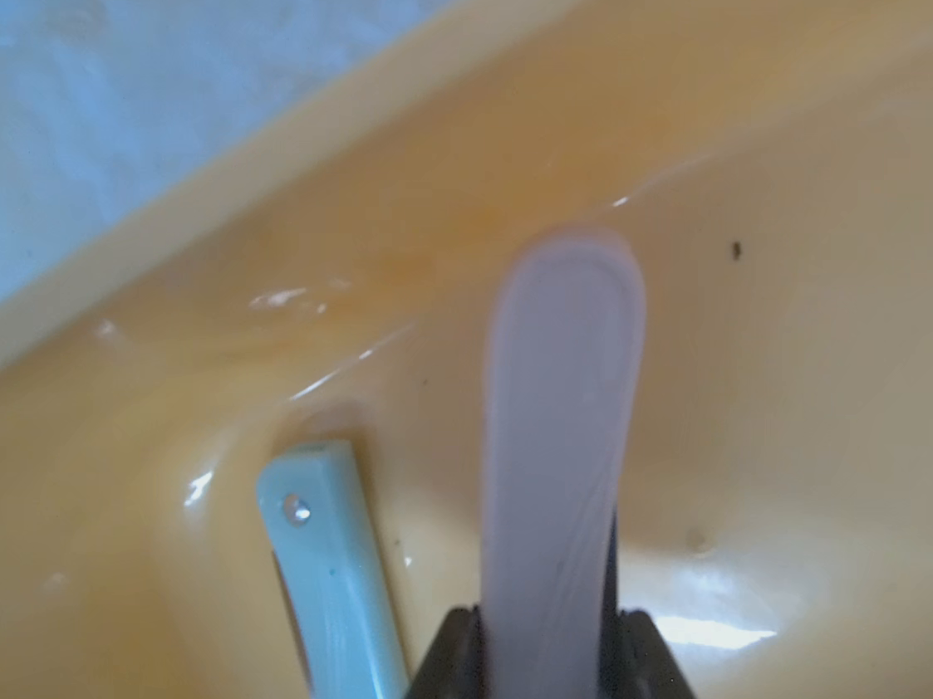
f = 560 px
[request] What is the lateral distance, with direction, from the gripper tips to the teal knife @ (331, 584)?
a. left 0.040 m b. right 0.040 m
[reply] a
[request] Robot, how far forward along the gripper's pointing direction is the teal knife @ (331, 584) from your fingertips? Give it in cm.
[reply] 1.5 cm.
